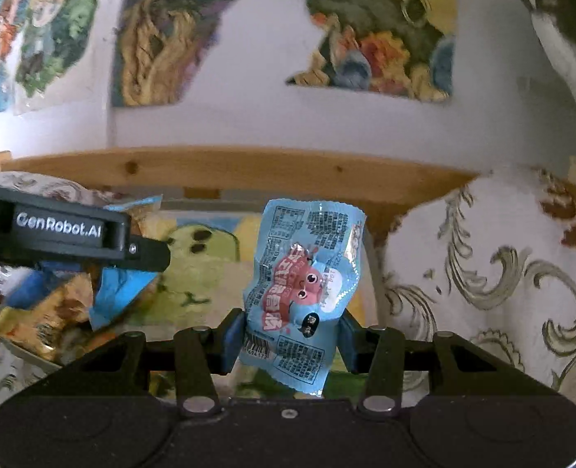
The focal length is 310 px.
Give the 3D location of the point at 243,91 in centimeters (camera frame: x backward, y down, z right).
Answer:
(-40.3, -20.3, -6.3)

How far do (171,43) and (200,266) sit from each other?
0.343 m

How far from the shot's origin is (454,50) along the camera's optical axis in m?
0.342

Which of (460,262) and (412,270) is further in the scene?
(412,270)

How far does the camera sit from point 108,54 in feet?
1.271

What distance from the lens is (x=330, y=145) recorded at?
1.371 feet

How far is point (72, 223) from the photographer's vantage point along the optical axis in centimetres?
8.4

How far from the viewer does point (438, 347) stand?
7.8 cm

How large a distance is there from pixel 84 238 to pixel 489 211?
29.4cm

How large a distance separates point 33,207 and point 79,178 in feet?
1.356

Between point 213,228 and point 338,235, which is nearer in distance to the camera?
point 338,235

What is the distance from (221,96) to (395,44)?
0.857ft

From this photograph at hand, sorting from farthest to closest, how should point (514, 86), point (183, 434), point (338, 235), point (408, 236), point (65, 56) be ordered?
point (65, 56)
point (514, 86)
point (408, 236)
point (338, 235)
point (183, 434)

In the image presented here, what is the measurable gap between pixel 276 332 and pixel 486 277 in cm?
18.1

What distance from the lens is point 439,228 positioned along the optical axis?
0.267m

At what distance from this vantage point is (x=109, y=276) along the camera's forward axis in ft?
0.540

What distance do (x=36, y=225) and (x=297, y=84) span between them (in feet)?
1.286

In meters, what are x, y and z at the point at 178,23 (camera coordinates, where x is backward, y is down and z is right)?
(-0.368, -0.323, -0.167)

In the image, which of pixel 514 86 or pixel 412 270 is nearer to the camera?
pixel 412 270

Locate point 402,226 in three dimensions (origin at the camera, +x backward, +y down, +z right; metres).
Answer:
(-0.312, -0.008, 0.121)

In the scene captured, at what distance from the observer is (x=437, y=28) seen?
1.094ft

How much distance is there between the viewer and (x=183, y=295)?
28.3 cm

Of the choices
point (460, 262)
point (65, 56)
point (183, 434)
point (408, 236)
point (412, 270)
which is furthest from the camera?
point (65, 56)
